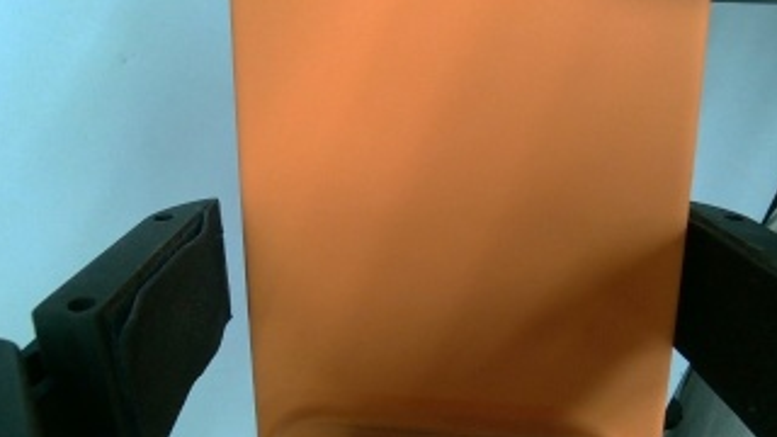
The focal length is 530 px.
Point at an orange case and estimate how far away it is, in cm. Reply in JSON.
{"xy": [469, 66], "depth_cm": 7.4}
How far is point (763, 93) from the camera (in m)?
0.24
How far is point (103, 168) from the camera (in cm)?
17.7
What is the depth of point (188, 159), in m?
0.18
